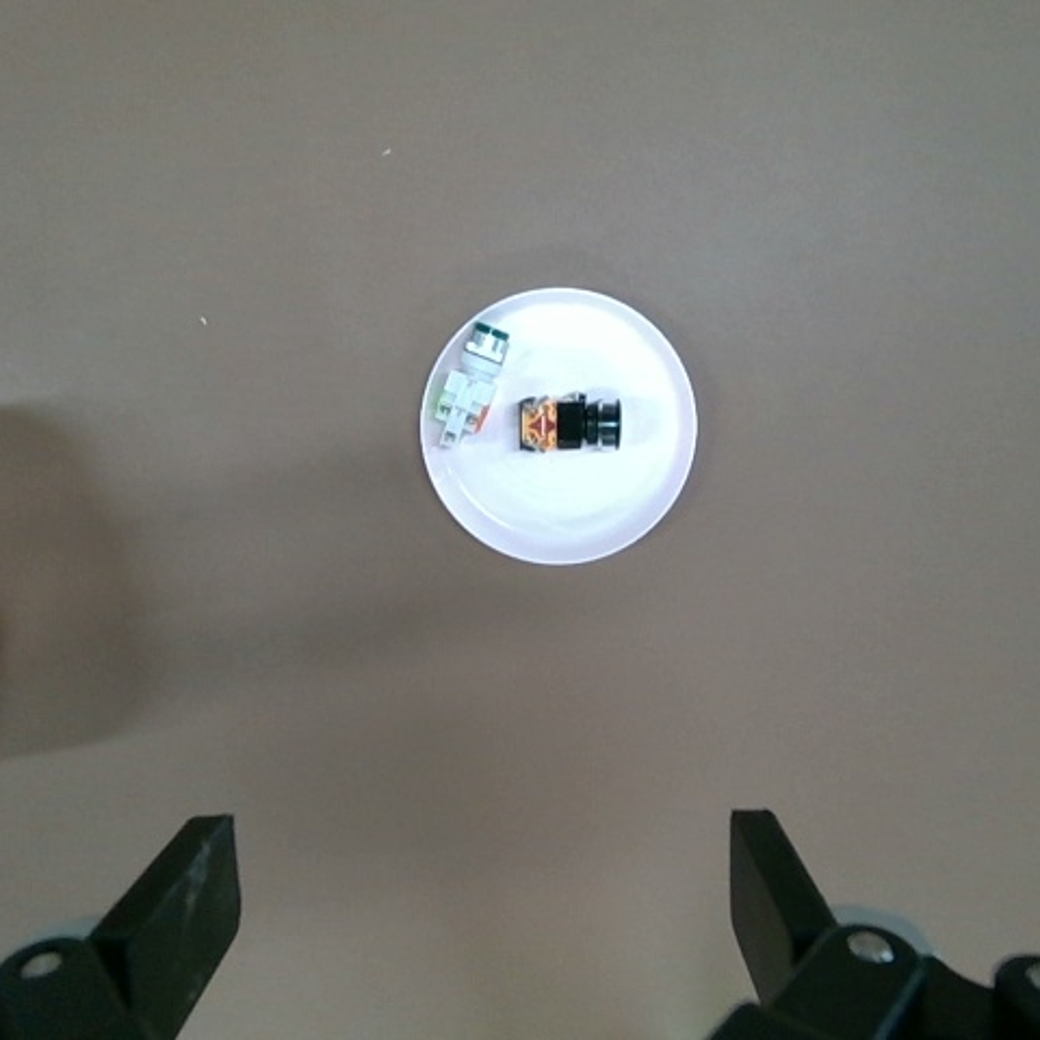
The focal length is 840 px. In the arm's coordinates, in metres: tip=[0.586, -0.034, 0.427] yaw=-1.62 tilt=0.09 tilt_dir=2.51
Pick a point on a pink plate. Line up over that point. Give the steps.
Pink plate: pixel (562, 505)
Going straight down, the gripper lands at: (546, 493)
Error right in the picture ~ 0.011 m
Error up in the picture ~ -0.009 m
Picture right, in the arm's axes = (cos(yaw), sin(yaw)) = (cos(-1.62), sin(-1.62)) = (-0.049, -0.999)
Picture up, in the arm's axes = (-sin(yaw), cos(yaw)) = (0.999, -0.049)
Move = error right * picture right + error up * picture up = 0.011 * (-0.049, -0.999) + (-0.009) * (0.999, -0.049) = (-0.010, -0.011) m
Goal = tip + move = (0.586, -0.034) + (-0.010, -0.011) = (0.576, -0.045) m
Distance to move = sqrt((-0.010)**2 + (-0.011)**2) = 0.015 m
Lined up before moving (within 0.02 m)? 0.015 < 0.02, so yes
